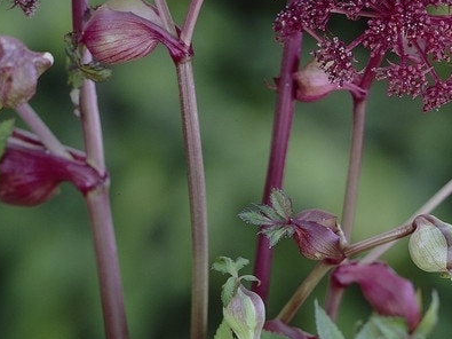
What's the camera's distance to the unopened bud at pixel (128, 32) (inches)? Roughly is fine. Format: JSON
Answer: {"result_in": 29}
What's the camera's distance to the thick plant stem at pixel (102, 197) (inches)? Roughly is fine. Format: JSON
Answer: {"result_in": 32}
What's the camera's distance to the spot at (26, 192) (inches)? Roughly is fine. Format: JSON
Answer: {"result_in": 32}
